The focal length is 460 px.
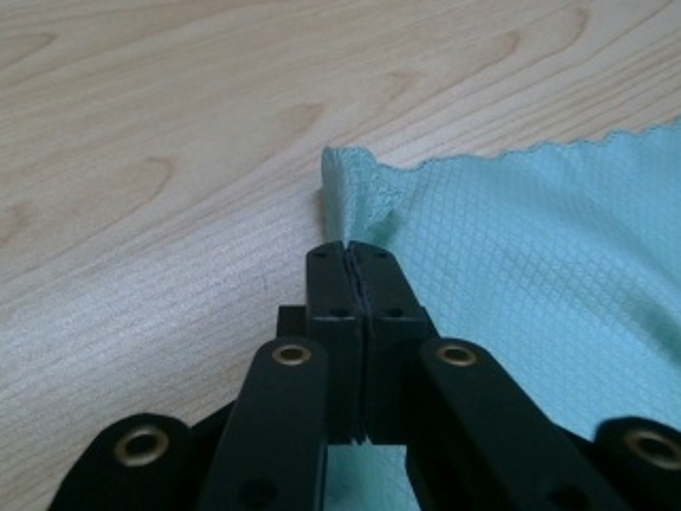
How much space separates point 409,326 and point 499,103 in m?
0.116

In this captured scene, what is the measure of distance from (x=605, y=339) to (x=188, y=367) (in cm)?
10.0

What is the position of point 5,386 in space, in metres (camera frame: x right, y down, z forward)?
(-0.081, 0.032, 0.103)

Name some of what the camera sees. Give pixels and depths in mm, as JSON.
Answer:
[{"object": "cloth", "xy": [592, 245], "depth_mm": 120}]

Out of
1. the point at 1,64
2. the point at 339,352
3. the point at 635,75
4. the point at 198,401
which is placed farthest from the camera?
the point at 635,75

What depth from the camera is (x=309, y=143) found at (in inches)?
5.66

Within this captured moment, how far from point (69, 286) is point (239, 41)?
99mm

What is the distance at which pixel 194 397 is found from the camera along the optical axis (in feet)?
0.360

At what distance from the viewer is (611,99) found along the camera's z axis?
0.559ft

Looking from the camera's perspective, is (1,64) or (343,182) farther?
(1,64)

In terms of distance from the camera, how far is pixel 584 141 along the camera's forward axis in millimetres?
159

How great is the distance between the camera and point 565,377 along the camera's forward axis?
0.355 ft

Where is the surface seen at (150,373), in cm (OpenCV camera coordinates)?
(-4.7, 2.9, 11.0)

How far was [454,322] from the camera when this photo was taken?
0.111 m

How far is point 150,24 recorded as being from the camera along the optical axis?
153mm

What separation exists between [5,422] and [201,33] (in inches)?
5.20

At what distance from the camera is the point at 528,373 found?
10.8 centimetres

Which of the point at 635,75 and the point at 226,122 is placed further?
the point at 635,75
